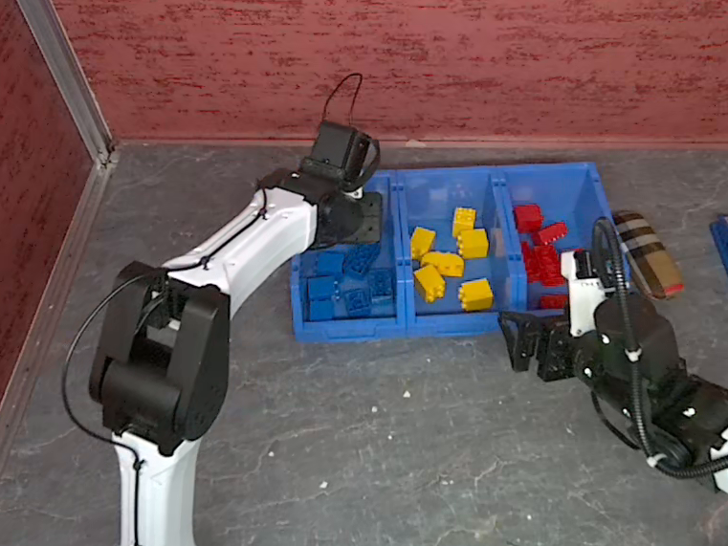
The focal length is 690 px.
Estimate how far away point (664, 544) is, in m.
0.827
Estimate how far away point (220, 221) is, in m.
1.140
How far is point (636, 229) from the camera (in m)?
1.082
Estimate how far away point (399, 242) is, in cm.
97.5
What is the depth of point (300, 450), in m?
0.896
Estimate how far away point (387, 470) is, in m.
0.882
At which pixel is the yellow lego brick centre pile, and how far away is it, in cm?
(472, 243), 106.5 cm
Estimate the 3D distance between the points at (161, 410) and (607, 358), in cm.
39.6
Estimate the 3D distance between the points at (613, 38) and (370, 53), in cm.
38.6
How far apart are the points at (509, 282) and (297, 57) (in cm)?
50.1
